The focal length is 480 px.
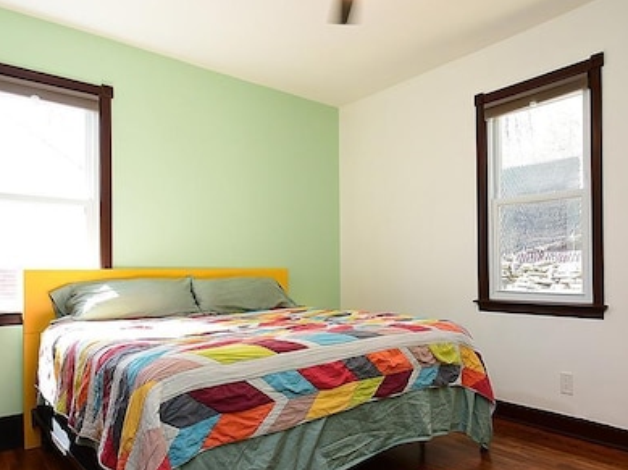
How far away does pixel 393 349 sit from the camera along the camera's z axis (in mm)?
2110

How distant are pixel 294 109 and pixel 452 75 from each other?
1468 mm

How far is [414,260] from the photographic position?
12.7 ft

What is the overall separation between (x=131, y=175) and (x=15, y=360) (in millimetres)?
1346

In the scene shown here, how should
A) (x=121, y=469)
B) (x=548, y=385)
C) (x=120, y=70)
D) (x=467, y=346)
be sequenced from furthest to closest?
(x=120, y=70) → (x=548, y=385) → (x=467, y=346) → (x=121, y=469)

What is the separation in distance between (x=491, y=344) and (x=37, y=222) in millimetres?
3065

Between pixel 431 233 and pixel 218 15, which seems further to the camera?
pixel 431 233

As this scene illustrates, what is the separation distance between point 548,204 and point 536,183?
6.5 inches

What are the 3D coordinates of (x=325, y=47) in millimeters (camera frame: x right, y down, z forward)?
(98, -1309, 3474)

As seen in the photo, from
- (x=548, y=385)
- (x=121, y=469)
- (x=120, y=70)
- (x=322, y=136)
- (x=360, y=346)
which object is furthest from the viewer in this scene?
(x=322, y=136)

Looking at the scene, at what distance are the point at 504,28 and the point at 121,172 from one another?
272 cm

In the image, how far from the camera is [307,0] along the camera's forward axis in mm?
2877

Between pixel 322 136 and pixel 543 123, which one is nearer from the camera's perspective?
pixel 543 123

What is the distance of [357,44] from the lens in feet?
11.2

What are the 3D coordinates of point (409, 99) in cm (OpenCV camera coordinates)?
(80, -112, 398)

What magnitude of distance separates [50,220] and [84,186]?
0.30 m

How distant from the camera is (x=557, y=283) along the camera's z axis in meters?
2.92

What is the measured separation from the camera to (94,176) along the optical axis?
344 centimetres

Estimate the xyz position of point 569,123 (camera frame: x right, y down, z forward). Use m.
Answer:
(1.61, -0.70, 2.90)

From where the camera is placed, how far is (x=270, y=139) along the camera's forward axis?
4.25m

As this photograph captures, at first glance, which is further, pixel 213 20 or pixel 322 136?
pixel 322 136

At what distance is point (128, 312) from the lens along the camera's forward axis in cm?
296

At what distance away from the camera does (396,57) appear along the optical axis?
357 centimetres
